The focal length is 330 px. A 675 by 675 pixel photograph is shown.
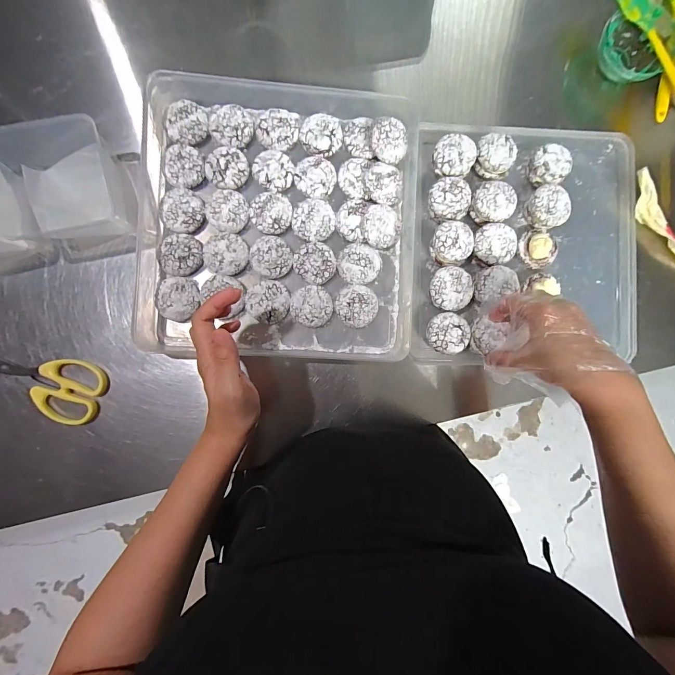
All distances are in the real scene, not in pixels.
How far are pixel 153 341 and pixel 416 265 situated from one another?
0.324 m

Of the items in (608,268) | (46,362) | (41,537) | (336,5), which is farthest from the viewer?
(41,537)

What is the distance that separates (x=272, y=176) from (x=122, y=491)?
0.399m

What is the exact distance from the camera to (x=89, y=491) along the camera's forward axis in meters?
0.377

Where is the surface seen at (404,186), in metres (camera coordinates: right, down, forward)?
(0.081, -0.183, 0.402)

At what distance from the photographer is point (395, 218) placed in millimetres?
394

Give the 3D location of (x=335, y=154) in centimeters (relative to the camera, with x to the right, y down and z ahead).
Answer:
(-0.3, -22.1, 40.1)

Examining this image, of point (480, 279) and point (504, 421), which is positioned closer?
point (480, 279)

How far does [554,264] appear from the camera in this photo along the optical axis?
425 mm

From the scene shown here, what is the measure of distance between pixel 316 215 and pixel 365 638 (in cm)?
44.0

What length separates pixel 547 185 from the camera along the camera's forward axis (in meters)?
0.400

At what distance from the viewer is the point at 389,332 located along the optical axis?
40.7cm

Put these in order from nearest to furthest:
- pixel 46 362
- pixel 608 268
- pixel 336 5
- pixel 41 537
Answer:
pixel 46 362
pixel 608 268
pixel 336 5
pixel 41 537

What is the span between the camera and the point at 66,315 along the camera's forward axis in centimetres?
38.0

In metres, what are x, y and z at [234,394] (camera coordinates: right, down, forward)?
(-0.082, 0.045, 0.263)

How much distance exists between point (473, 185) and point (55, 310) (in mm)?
513

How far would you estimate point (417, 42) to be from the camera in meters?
0.551

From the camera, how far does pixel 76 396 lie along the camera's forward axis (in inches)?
14.66

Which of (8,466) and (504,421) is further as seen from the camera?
(504,421)

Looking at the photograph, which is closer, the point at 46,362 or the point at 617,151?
the point at 46,362

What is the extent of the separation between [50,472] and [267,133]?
1.498ft

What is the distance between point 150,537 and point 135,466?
134 millimetres

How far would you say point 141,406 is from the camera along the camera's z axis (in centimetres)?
38.4
